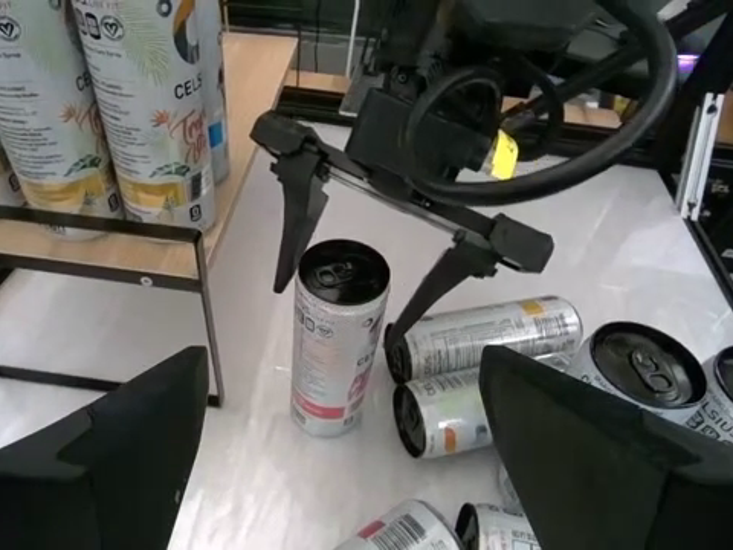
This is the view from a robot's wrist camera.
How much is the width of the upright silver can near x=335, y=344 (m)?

0.053 m.

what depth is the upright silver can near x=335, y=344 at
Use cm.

29.8 cm.

